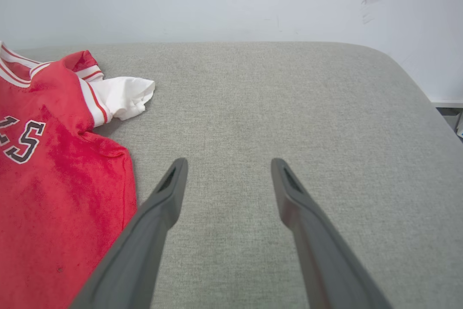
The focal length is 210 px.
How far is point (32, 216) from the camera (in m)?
0.166
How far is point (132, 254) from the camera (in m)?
0.062
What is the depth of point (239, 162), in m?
0.212
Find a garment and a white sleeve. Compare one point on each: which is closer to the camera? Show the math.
Garment: pixel (45, 186), depth ≈ 18.3 cm
White sleeve: pixel (123, 92), depth ≈ 23.6 cm
Comparison: 18.3 < 23.6
Closer: garment
